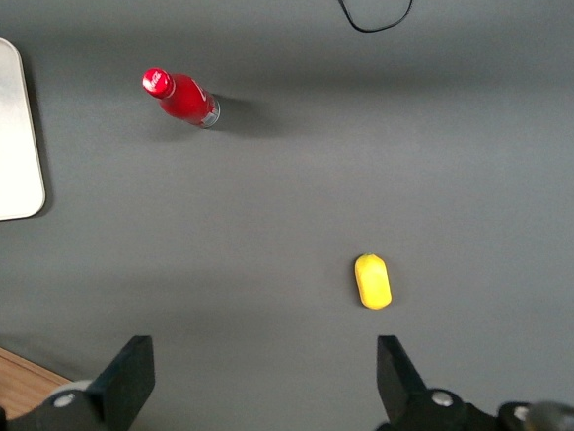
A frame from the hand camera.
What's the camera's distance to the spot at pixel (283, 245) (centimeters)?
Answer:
59.7 cm
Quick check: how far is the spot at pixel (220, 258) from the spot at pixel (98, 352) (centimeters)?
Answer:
25.2 cm
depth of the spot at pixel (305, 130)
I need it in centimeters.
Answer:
57.1 cm
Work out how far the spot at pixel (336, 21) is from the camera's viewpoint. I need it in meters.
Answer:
0.547 m
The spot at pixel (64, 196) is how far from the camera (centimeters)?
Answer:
58.5 cm
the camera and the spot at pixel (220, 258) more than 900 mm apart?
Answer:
no
